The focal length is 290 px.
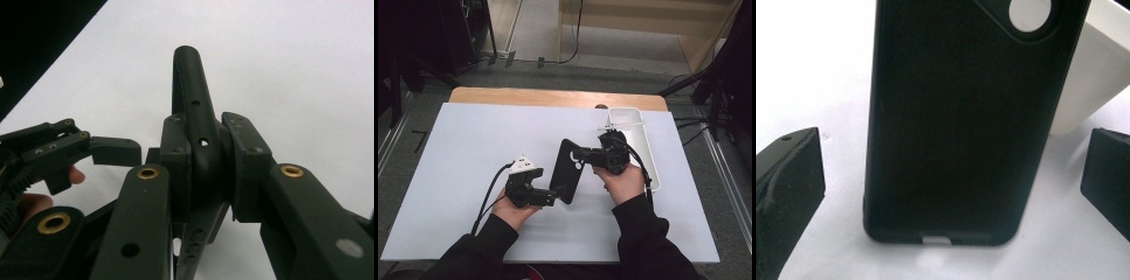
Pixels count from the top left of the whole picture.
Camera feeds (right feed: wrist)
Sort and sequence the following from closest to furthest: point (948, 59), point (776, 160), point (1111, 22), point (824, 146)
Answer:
point (776, 160)
point (948, 59)
point (824, 146)
point (1111, 22)

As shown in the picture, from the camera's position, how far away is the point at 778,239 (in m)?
0.061

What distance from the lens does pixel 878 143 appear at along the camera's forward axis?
0.119 m

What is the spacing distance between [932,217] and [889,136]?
1.86 inches

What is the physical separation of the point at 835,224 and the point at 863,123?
7.4cm

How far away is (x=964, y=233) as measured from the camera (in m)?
0.146

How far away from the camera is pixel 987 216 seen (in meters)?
0.143

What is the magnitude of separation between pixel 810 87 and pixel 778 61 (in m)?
0.034

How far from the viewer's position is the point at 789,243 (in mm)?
66

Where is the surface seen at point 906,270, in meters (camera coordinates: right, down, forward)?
(-0.019, 0.068, 0.152)

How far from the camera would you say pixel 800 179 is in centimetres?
7.1

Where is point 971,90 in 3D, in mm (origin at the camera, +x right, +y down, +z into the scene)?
(11, -19, 115)

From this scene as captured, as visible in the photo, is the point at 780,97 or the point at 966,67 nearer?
the point at 966,67

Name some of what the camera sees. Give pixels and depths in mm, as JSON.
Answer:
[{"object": "phone case", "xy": [960, 110], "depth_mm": 118}, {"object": "white tray", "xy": [1106, 70], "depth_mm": 212}]

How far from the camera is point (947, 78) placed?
0.111 m

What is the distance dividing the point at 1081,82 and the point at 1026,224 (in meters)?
0.114

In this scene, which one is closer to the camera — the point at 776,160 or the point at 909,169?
the point at 776,160

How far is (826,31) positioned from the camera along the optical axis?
24.5 centimetres
